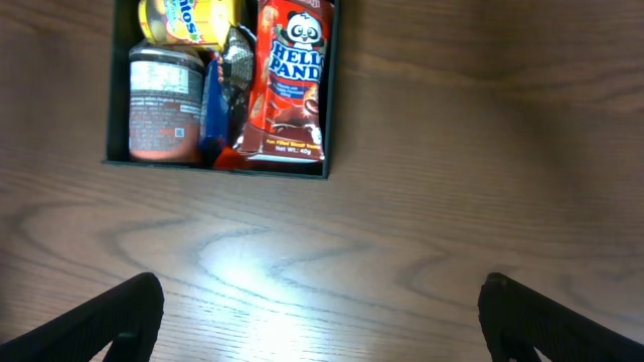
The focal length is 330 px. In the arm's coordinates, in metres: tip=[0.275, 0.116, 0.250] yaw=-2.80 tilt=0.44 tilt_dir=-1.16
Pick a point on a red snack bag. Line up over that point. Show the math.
Red snack bag: pixel (283, 132)
Where the gripper would land: (327, 215)
Offset right in the image ≈ -0.035 m
Offset up in the image ≈ 0.076 m
Image right, in the arm's axes = (cos(yaw), sin(yaw)) = (cos(-2.80), sin(-2.80)) = (-0.942, -0.335)
Image up, in the arm's axes = (-sin(yaw), cos(yaw)) = (0.335, -0.942)
Move = offset right × image right + offset up × image up = -0.035 × (-0.942, -0.335) + 0.076 × (0.335, -0.942) = (0.058, -0.060) m
Goal = tip + move = (0.275, 0.116) + (0.058, -0.060) = (0.333, 0.056) m
Length of the move = √(0.058² + (-0.060)²) = 0.083 m
Lined up already (within 0.02 m)? 0.083 ≥ 0.02, so no
